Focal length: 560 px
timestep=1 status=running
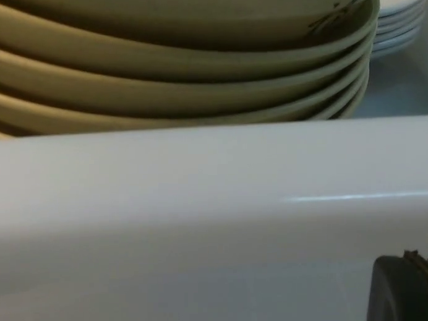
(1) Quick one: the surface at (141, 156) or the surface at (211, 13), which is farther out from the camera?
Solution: The surface at (211, 13)
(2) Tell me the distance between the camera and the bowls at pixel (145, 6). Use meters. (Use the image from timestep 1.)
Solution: 0.160m
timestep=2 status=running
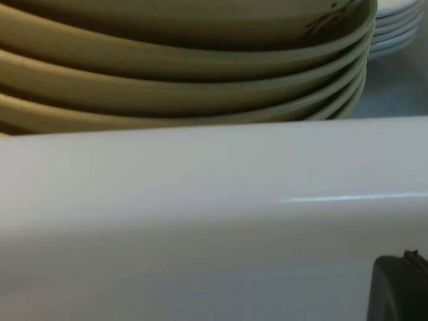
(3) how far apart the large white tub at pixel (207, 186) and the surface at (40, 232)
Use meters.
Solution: 0.035m
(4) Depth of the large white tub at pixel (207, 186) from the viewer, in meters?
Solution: 0.117m
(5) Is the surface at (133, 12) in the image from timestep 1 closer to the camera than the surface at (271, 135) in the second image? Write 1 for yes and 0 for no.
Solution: 0
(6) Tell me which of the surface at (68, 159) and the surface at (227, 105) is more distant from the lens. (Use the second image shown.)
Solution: The surface at (227, 105)
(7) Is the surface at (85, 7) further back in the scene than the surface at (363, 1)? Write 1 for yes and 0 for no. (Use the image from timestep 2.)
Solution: 0
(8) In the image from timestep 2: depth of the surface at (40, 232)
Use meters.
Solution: 0.113m
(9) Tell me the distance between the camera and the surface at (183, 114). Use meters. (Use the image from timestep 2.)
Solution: 0.193m
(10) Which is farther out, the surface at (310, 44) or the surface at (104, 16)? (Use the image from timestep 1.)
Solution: The surface at (310, 44)
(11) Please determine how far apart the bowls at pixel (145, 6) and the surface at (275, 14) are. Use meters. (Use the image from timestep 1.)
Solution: 0.042m
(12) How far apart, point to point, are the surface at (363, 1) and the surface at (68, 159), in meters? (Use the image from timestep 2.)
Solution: 0.142m
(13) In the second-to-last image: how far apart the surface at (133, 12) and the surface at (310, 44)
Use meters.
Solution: 0.071m
